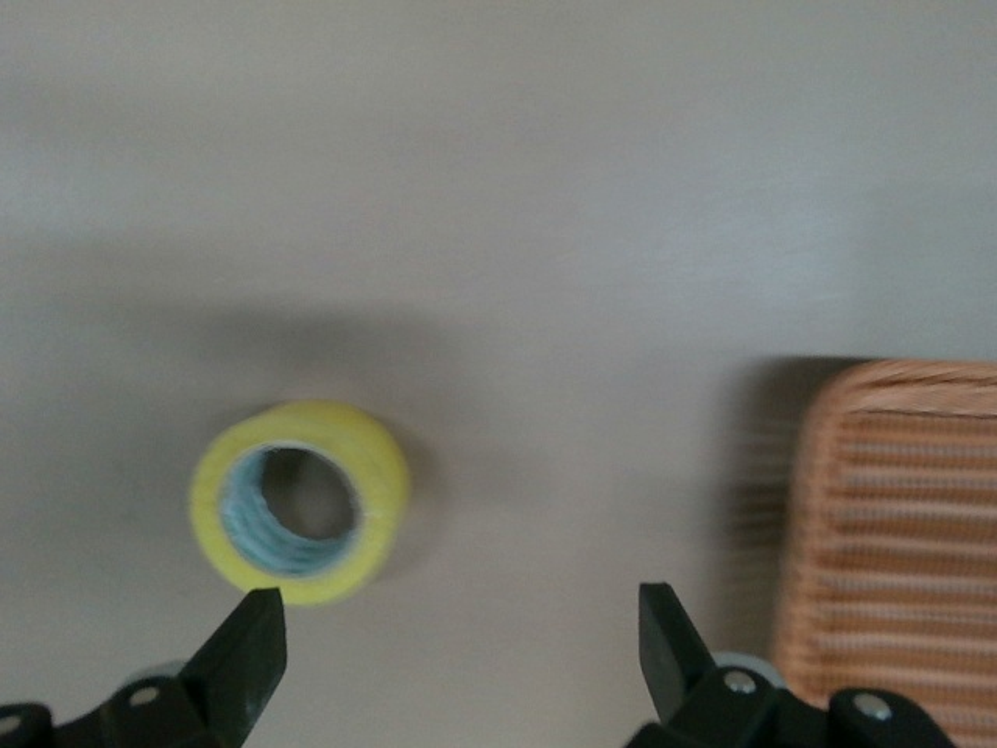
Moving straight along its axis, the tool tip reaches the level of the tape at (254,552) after 16.2 centimetres.
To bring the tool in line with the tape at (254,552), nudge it left.
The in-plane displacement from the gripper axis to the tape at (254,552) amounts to 12.4 centimetres left and 5.6 centimetres down.
